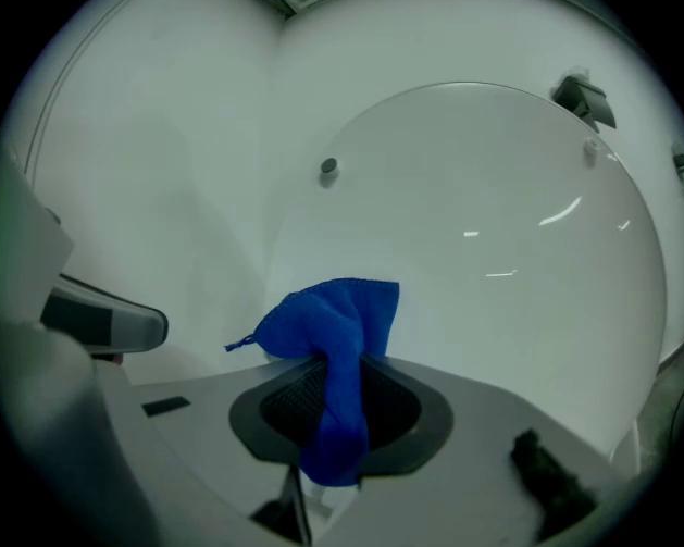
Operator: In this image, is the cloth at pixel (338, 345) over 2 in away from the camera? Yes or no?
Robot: yes
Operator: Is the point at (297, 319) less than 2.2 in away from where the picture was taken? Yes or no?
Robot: no
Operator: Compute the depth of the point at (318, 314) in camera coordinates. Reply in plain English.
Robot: It's roughly 4.4 in from the lens.
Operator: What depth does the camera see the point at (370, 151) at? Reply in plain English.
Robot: Somewhere near 4.8 in.
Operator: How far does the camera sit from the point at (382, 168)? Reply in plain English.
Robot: Its depth is about 4.8 in.
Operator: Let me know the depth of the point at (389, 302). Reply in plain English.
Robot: Depth: 4.8 in.
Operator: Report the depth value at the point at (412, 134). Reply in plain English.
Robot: Approximately 4.3 in.
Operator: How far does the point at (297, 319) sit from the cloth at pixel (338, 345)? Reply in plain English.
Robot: roughly 1.4 in
